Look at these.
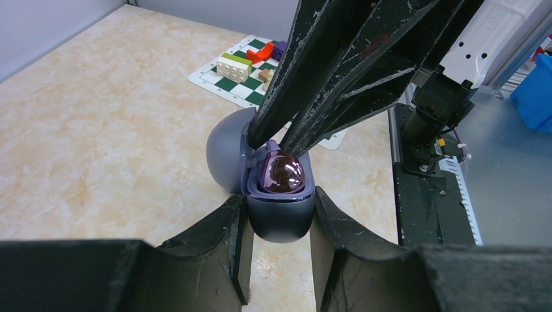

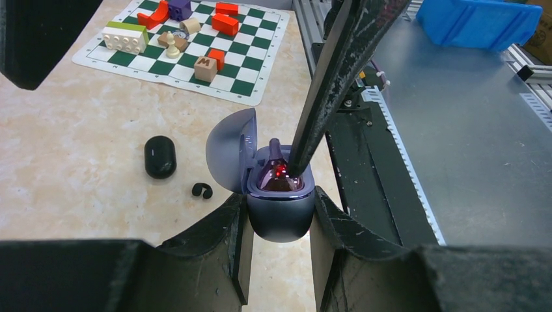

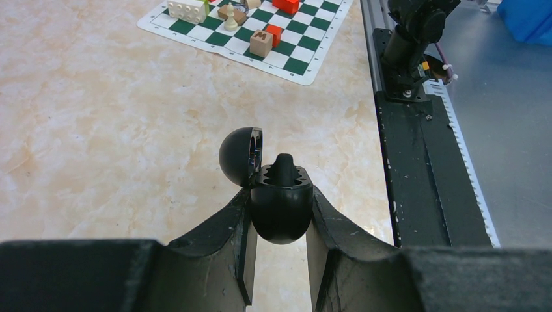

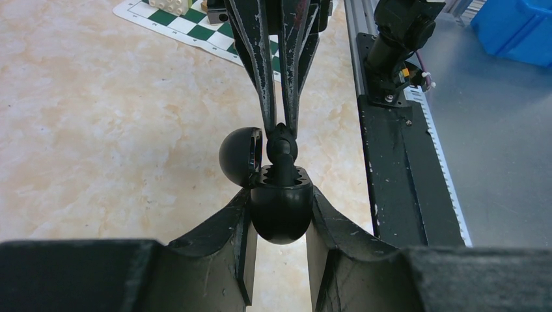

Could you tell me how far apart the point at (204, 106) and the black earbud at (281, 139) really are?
0.290 metres
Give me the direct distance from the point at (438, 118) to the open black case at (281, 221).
0.479 metres
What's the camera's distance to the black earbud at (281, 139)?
0.137 metres
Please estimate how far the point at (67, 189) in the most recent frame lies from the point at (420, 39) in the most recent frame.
0.499 metres
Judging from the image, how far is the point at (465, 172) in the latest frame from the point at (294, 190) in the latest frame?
0.430 metres
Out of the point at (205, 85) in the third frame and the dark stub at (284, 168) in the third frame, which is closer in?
the dark stub at (284, 168) in the third frame
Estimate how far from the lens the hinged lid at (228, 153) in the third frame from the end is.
0.105 metres
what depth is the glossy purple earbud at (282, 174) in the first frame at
0.107 metres
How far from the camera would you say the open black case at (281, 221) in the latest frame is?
0.098 metres
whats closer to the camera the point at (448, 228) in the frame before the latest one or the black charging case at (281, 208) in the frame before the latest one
the black charging case at (281, 208) in the frame before the latest one
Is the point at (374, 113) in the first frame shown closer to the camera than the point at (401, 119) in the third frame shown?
yes
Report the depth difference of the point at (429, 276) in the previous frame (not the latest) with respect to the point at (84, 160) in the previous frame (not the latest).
-0.313 metres
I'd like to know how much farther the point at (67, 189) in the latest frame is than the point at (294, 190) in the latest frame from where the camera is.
0.200 metres
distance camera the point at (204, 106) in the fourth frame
0.399 metres
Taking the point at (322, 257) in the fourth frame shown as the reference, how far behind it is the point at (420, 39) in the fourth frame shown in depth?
0.341 metres
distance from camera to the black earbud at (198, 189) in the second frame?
0.370 metres
